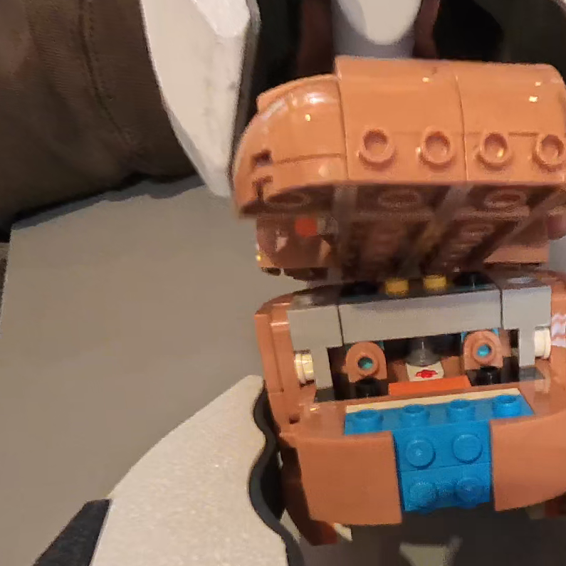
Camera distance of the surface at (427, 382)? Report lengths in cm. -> 10.4cm from the camera.
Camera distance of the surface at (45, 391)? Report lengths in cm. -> 27.9cm from the camera.
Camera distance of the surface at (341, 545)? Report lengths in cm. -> 16.5cm from the camera.
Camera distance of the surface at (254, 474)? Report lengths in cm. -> 9.5cm from the camera.
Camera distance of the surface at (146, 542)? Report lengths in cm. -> 8.3cm from the camera.
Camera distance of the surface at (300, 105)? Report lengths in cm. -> 8.5cm from the camera.
